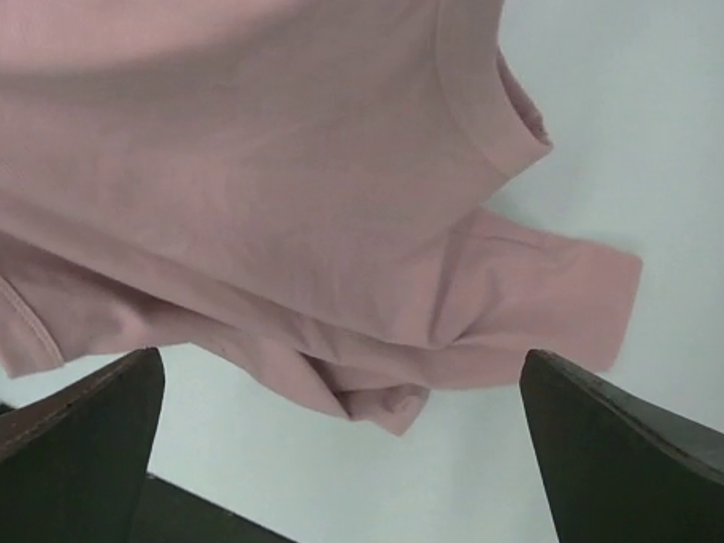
excess range of the surface at (537, 330) relative to the surface at (90, 540)	36.0 centimeters
the surface at (268, 430) z-depth	50.9 centimeters
distance the surface at (484, 430) to the surface at (585, 221)	18.1 centimeters
the surface at (484, 430) camera distance	47.5 centimeters
range the surface at (90, 540) to the surface at (268, 430)	41.2 centimeters
the surface at (585, 221) z-depth	49.8 centimeters
camera depth of the surface at (489, 489)	46.4 centimeters
measured depth of the surface at (681, 204)	48.7 centimeters
